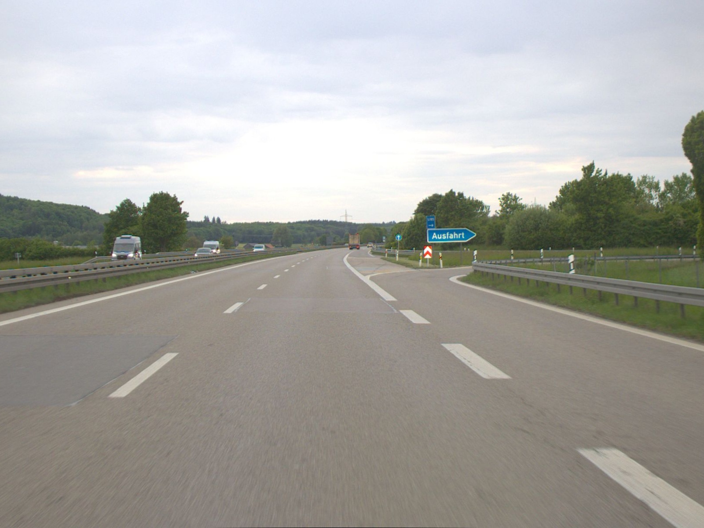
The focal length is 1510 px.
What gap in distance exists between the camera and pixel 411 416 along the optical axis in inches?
530

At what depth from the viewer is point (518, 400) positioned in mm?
14867

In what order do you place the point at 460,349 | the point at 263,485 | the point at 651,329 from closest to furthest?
the point at 263,485 → the point at 460,349 → the point at 651,329

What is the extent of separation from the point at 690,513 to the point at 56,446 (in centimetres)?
491

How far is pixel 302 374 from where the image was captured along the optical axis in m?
17.7

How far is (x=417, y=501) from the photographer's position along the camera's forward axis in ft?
29.7

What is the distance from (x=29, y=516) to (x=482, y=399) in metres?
7.16

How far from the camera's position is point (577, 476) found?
1002 centimetres

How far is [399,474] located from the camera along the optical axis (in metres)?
10.1

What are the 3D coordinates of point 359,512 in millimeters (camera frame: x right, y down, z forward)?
(43, 1400, 8555)

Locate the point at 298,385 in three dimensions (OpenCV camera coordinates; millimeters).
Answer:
(-580, 1311, 16394)

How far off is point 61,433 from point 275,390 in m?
4.05

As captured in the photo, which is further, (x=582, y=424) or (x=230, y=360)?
(x=230, y=360)

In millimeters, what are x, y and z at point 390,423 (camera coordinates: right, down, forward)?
(331, 1345, 12796)

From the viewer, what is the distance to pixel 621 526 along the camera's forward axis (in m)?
8.26

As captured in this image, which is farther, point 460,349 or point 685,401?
point 460,349

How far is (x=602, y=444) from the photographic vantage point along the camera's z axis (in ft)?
38.1

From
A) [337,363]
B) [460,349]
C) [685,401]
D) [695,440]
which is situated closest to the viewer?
[695,440]

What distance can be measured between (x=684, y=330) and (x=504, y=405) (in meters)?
12.7

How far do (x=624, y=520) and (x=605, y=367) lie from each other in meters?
10.5

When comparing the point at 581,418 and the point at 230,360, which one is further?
the point at 230,360

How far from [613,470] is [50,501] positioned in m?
3.80

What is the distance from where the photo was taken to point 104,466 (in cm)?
1029
